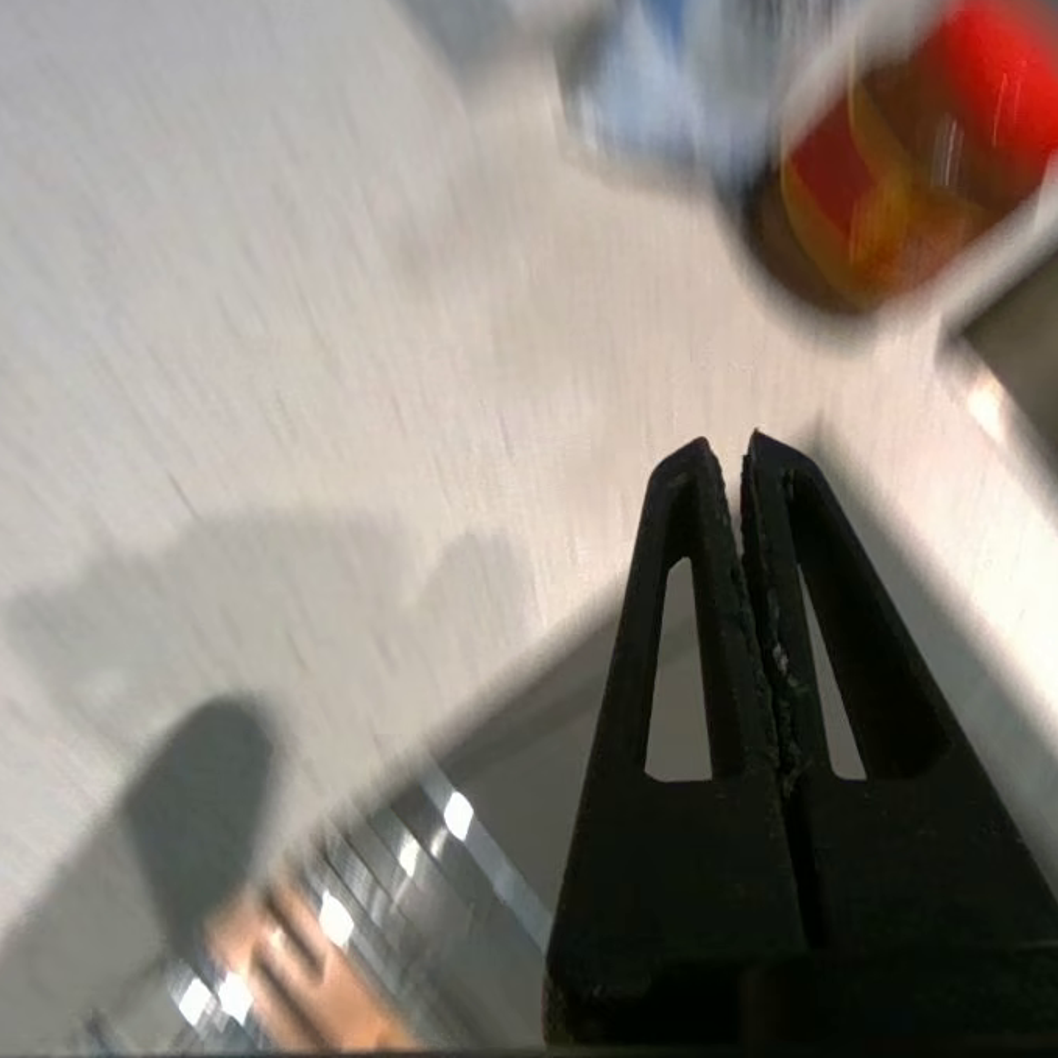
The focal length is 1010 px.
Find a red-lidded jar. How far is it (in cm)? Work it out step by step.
Location: (896, 179)
Opposite edges: (852, 81), (992, 228)
Span in pixels = √((992 - 852)² + (228 - 81)²) = 203 px
Real span ≈ 7.1 cm
Depth = focal length · real span / span in pixels = 1010 · 7.1 / 203 = 35.3 cm
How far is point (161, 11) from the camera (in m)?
0.308
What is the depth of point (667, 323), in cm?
36.5
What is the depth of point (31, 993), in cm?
18.6
